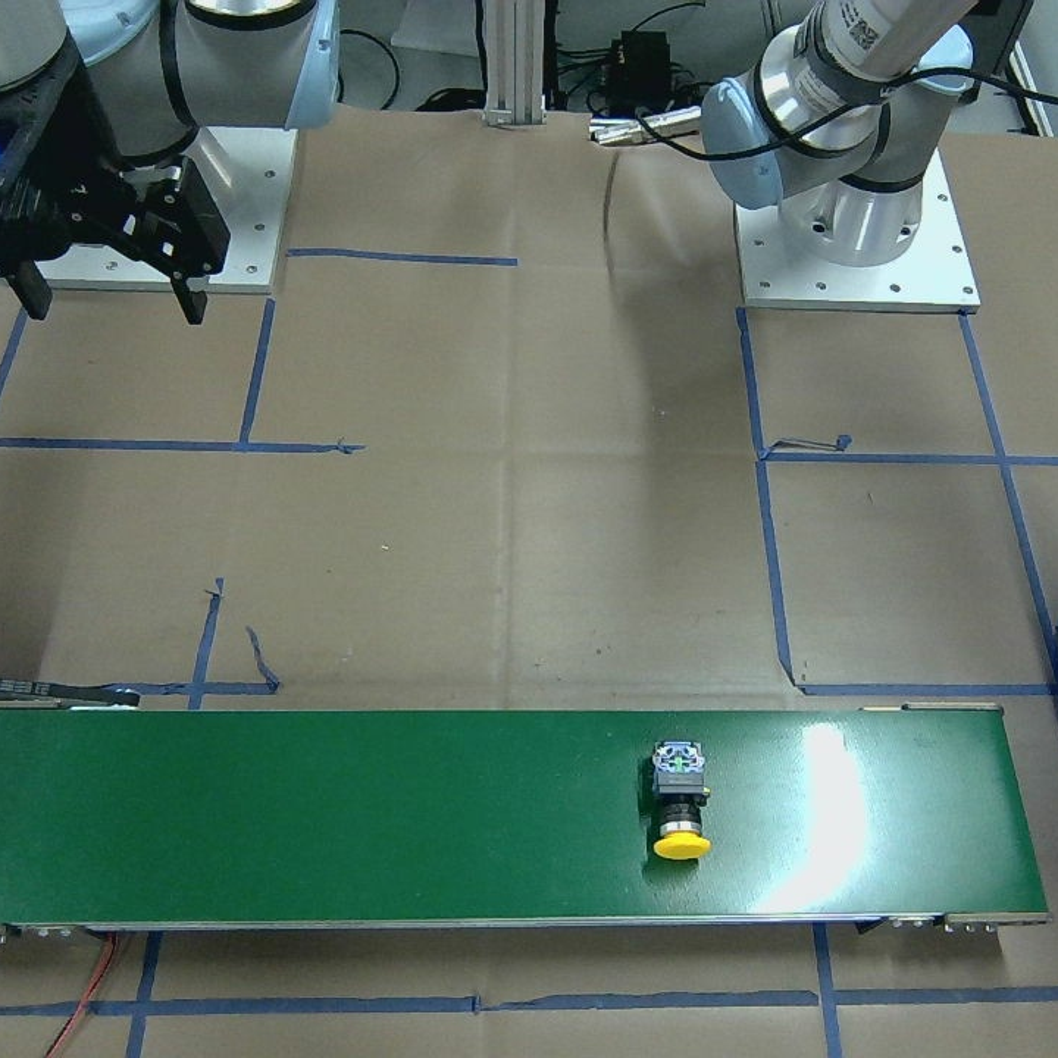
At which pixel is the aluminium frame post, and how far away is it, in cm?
(515, 30), 108.8 cm
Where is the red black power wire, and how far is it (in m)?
(99, 979), 0.727 m
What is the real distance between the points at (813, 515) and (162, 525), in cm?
59.1
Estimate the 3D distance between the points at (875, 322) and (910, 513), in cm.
23.9
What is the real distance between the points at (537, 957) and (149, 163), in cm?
80.9
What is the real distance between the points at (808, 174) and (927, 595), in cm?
39.2
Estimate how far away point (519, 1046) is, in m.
0.719
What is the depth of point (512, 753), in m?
0.758
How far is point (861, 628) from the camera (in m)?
0.902
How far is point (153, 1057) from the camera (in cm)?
70.9
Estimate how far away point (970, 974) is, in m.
0.762
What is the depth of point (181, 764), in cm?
74.1
